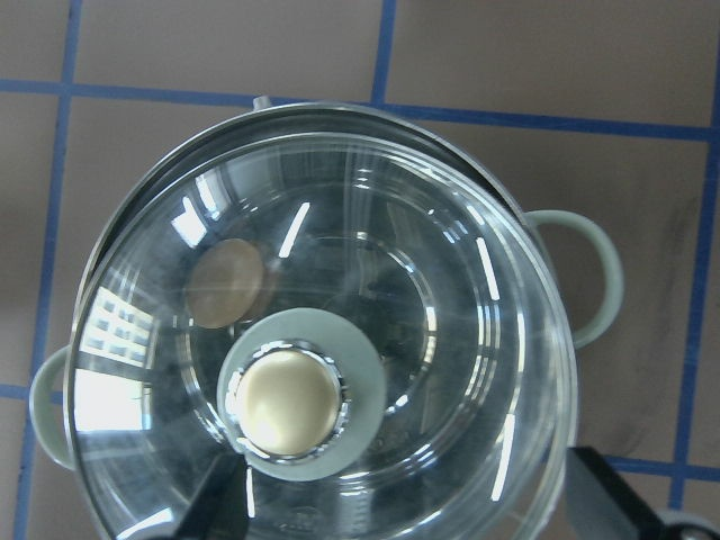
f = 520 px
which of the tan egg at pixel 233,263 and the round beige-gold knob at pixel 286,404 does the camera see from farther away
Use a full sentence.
In terms of distance to the camera, between the tan egg at pixel 233,263 and the round beige-gold knob at pixel 286,404 the larger belongs to the tan egg.
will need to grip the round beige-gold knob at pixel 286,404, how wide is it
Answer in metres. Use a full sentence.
The real-world width of the round beige-gold knob at pixel 286,404 is close to 0.04 metres.
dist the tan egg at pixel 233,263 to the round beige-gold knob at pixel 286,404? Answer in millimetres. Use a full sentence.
The direct distance between the tan egg at pixel 233,263 and the round beige-gold knob at pixel 286,404 works out to 103 millimetres.
